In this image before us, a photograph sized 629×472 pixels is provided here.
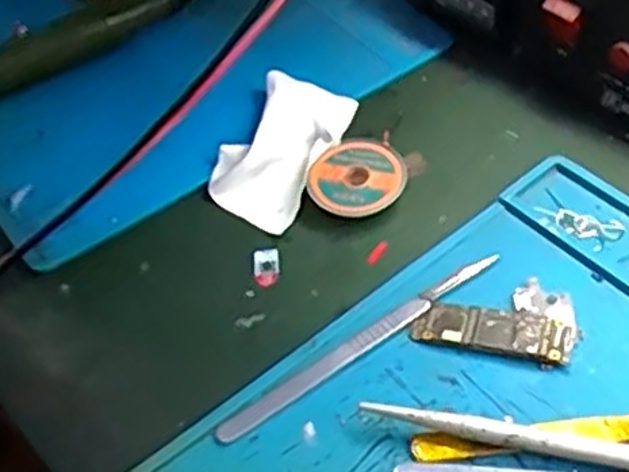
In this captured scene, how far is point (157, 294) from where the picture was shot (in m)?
0.38

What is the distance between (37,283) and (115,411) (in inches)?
3.13

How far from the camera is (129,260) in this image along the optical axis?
1.290 ft

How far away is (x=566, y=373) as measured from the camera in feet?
1.05

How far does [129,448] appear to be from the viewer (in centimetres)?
32.9

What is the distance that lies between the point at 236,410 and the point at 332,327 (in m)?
0.05

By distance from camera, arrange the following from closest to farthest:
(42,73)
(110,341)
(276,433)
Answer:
(276,433) < (110,341) < (42,73)

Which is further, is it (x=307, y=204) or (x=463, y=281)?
(x=307, y=204)

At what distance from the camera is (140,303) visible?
1.239 ft

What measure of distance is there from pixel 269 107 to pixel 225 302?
105 mm

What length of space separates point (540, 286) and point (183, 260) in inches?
6.21

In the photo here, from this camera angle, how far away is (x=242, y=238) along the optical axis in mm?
387

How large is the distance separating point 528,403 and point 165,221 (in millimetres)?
187

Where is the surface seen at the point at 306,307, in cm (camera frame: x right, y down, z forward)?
(-0.3, 3.0, 36.1)

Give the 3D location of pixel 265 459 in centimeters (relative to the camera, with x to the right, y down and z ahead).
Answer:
(-1.8, 8.2, 31.6)

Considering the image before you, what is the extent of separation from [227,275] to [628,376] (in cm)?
17.2

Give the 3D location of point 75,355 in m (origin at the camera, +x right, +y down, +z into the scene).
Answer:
(-0.100, 0.050, 0.371)

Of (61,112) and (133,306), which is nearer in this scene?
(133,306)

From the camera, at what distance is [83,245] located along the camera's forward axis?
15.84 inches

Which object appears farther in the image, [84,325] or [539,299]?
[84,325]

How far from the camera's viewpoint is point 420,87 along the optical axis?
0.44 meters

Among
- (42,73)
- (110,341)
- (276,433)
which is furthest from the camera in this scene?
(42,73)

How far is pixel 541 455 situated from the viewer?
0.29 meters
